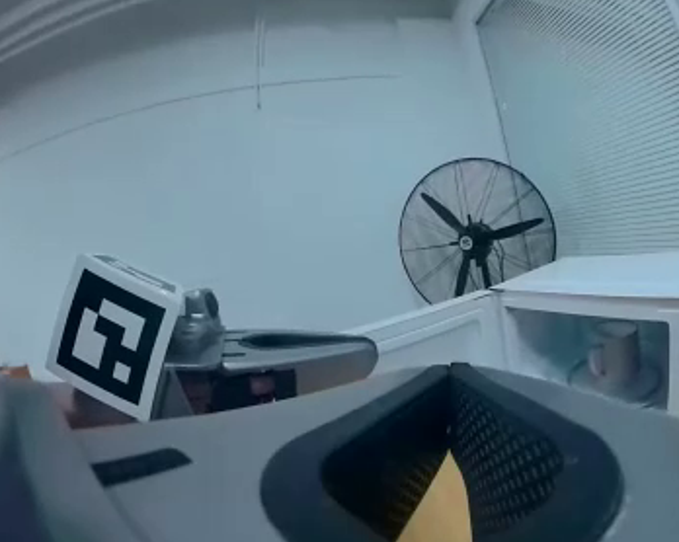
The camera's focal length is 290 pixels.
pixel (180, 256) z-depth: 1.70 m.
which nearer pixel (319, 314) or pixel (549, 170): Pixel (549, 170).
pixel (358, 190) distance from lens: 1.63 m.
